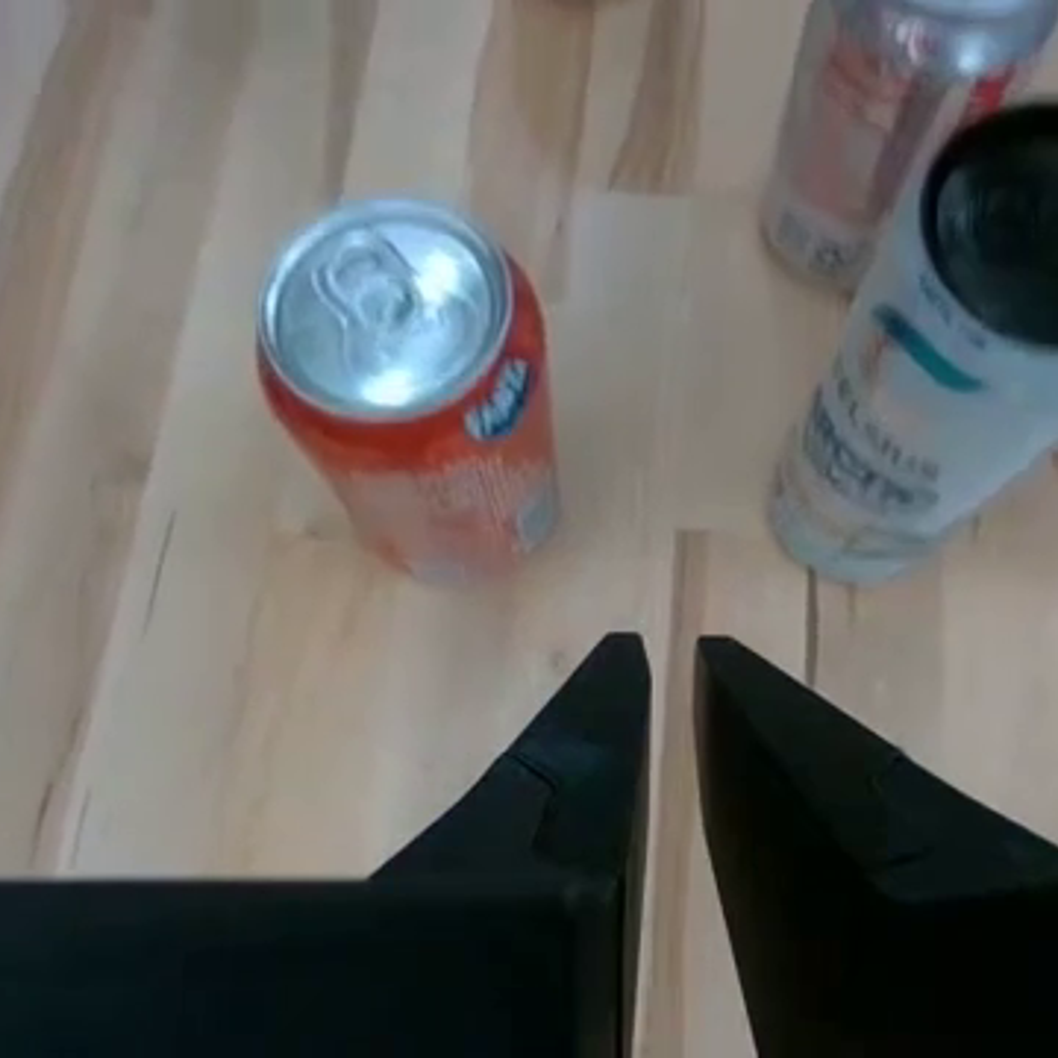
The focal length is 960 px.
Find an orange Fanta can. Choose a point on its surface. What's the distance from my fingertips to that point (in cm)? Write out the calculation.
Where the fingertips would meet: pixel (692, 684), depth ≈ 10.9 cm
Orange Fanta can: pixel (407, 386), depth ≈ 19.9 cm
Forward = object depth − fingertip depth = 19.9 − 10.9 = 9.0 cm
Right of the fingertips ≈ -5.0 cm
Down from the fingertips ≈ -4.6 cm
Total distance = √(forward² + right² + down²) = √(9.0² + (-5.0)² + (-4.6)²) = 11.3 cm
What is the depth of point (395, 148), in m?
0.358
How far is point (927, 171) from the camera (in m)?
0.174
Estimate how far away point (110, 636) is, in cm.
30.1
